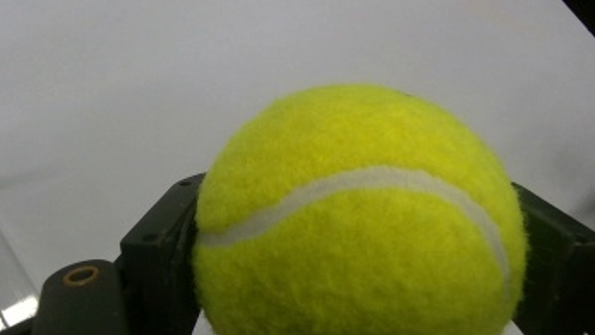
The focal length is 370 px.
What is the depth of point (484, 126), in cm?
32.3
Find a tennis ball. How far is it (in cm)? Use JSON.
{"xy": [360, 253], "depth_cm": 5.8}
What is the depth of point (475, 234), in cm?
6.1
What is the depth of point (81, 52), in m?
0.231
